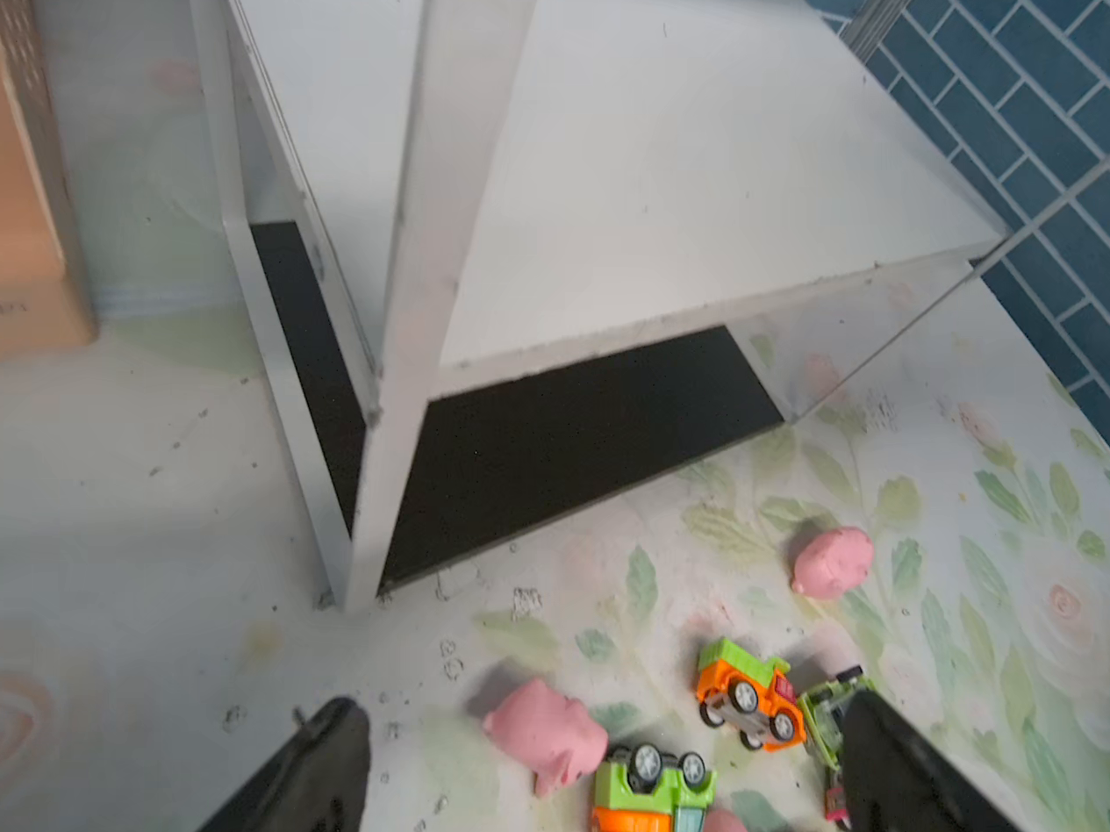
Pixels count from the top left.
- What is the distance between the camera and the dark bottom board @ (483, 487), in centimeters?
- 28.6cm
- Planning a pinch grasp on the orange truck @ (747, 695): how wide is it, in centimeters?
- 4.5cm
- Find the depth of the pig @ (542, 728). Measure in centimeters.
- 23.7cm
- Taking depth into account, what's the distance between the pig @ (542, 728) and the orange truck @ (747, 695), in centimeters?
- 9.5cm
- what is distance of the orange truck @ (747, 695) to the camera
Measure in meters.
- 0.268m
